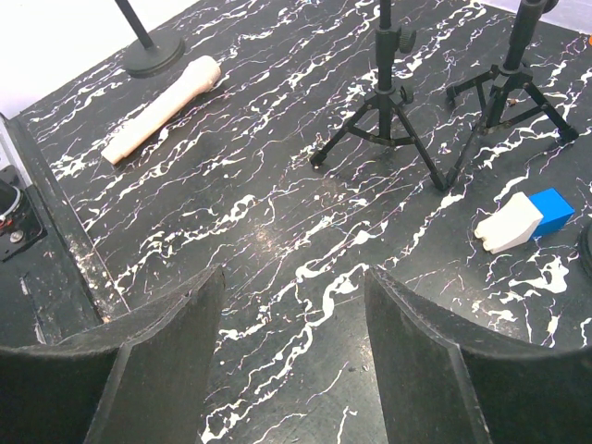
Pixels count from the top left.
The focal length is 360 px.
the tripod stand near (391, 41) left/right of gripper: Right.
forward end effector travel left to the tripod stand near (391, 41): 0.266 m.
